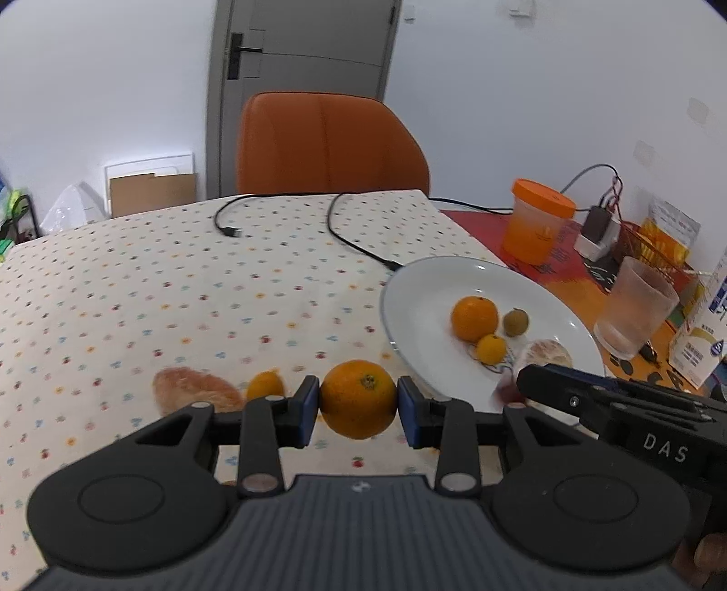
the orange chair at <327, 141> depth (cm): 64.7
the spotted tablecloth at <182, 291> camera depth (cm): 28.6
the spotted tablecloth at <182, 291> to the peeled pinkish grapefruit segment at <196, 391> straight line (cm): 13.3
